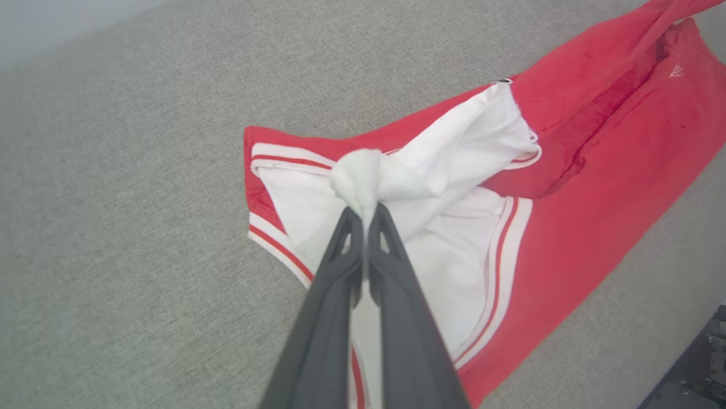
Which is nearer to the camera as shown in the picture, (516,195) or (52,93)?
(516,195)

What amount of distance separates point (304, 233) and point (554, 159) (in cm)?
19.3

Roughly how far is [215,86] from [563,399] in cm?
33.6

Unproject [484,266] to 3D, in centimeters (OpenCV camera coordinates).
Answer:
(7.7, 3.9, 19.3)

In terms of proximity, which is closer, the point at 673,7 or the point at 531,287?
the point at 531,287

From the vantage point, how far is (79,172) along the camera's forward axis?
0.731 ft

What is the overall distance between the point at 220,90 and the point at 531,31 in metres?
0.285

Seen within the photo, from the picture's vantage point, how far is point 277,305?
0.191m

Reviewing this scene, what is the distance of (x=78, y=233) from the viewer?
0.206 meters

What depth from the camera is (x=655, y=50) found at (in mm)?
264

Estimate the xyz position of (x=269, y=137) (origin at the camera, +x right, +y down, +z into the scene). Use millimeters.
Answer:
(-66, -48, 223)

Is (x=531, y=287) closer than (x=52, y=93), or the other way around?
(x=531, y=287)

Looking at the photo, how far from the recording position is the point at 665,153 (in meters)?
0.234

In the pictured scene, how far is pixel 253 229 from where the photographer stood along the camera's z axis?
0.204 metres

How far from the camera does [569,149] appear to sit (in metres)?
0.233

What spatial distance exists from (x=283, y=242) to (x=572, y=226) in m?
0.198

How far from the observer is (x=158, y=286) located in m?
0.194

